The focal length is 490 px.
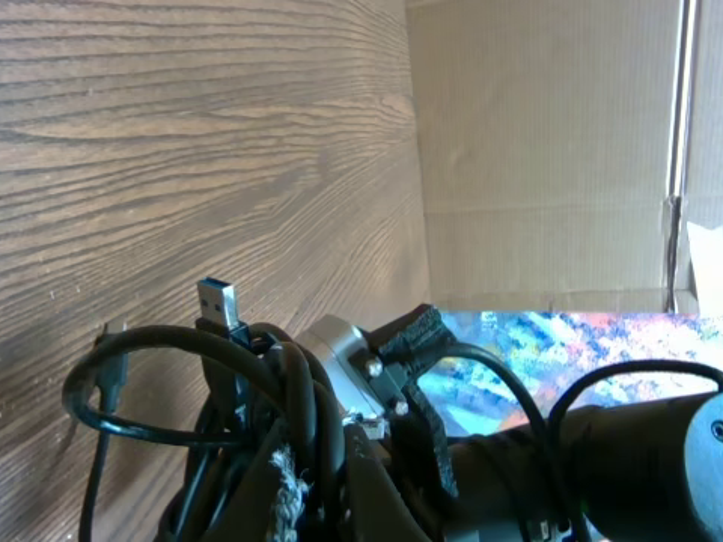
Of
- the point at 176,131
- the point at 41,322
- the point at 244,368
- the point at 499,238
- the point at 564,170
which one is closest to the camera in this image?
the point at 244,368

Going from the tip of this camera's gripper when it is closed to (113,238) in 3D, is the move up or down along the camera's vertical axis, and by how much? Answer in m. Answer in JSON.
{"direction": "up", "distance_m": 0.049}

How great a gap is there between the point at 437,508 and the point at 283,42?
1.186 ft

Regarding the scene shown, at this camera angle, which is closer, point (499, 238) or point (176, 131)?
point (176, 131)

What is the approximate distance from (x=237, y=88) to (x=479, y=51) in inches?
26.24

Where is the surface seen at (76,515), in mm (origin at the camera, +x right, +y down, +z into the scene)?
(-120, 103, 196)

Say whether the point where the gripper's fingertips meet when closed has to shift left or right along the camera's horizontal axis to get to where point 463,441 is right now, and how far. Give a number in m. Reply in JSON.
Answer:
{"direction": "right", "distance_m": 0.054}

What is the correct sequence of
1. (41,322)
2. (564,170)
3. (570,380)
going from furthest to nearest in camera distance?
(570,380) → (564,170) → (41,322)

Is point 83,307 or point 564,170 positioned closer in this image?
point 83,307

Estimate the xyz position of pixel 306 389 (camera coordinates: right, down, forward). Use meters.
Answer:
(-0.010, 0.022, 0.091)

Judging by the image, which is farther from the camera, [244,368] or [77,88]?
[77,88]

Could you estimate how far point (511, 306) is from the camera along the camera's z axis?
1019 mm

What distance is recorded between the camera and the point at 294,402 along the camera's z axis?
0.089m

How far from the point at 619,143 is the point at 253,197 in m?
0.755

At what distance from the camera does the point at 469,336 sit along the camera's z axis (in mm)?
1093

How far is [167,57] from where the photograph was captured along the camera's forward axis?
10.20 inches

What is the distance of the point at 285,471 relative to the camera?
73 millimetres

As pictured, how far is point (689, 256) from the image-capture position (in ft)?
2.971

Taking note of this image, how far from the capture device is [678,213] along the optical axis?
88.7cm

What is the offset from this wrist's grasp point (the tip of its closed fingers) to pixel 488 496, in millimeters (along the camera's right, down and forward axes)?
(59, 58, 108)

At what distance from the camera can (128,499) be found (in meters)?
0.224

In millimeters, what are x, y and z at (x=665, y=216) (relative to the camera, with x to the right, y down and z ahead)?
(532, -97, 893)

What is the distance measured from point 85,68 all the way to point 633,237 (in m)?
0.938

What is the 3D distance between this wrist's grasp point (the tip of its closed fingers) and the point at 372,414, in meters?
0.096

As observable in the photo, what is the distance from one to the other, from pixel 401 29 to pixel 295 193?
1.824 ft

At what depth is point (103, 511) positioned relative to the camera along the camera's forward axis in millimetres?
209

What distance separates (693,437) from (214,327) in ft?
0.500
